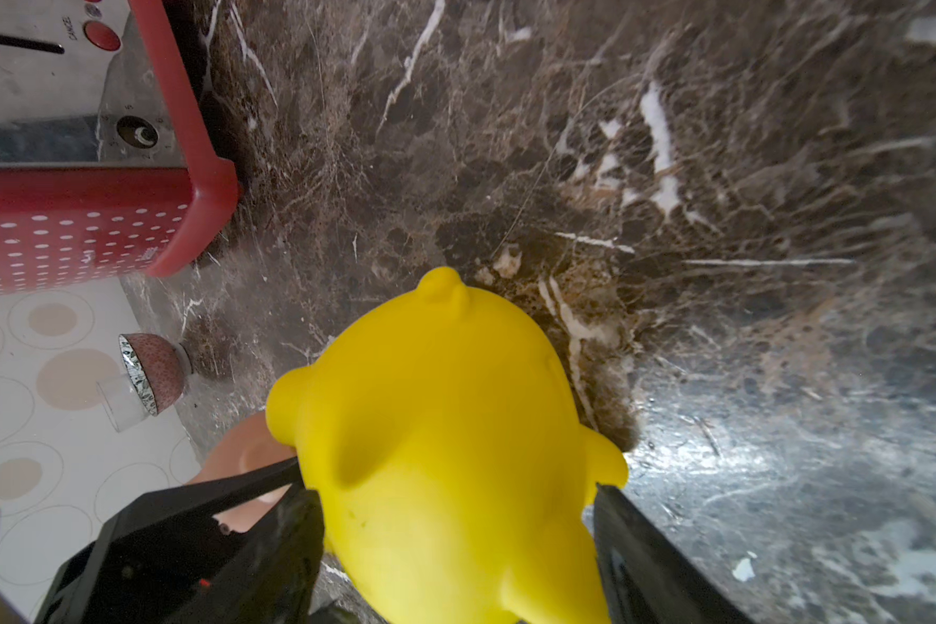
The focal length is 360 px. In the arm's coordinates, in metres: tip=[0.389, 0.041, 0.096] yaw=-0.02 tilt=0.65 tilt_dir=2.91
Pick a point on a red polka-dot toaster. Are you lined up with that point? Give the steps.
Red polka-dot toaster: at (94, 186)
Where the gripper would land if it went straight down: (476, 487)
Offset right in the image: about -0.269 m
Offset up in the image: about 0.070 m
Image right, in the arm's axes = (cos(yaw), sin(yaw)) = (cos(-0.02), sin(-0.02)) = (1.000, -0.020)
Image up, in the arm's axes = (-sin(yaw), cos(yaw)) = (0.020, 1.000)
Move = offset right * image right + offset up * image up = -0.269 * (1.000, -0.020) + 0.070 * (0.020, 1.000) = (-0.268, 0.075) m
Goal = tip + move = (0.389, 0.041) + (-0.268, 0.075) = (0.121, 0.116) m
Distance to move = sqrt((-0.268)^2 + 0.075^2) = 0.278 m
Lined up (within 0.02 m)? 0.278 >= 0.02, so no
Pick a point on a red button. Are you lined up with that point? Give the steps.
Red button: at (101, 34)
Where the gripper would land if it went straight down: (476, 487)
Offset right in the image: about -0.295 m
Offset up in the image: about 0.153 m
Image right, in the arm's axes = (cos(yaw), sin(yaw)) = (cos(-0.02), sin(-0.02)) = (1.000, -0.020)
Image up, in the arm's axes = (-sin(yaw), cos(yaw)) = (0.020, 1.000)
Move = offset right * image right + offset up * image up = -0.295 * (1.000, -0.020) + 0.153 * (0.020, 1.000) = (-0.292, 0.159) m
Goal = tip + move = (0.389, 0.041) + (-0.292, 0.159) = (0.097, 0.200) m
Distance to move = sqrt((-0.292)^2 + 0.159^2) = 0.332 m
Lined up (within 0.02 m)? 0.332 >= 0.02, so no
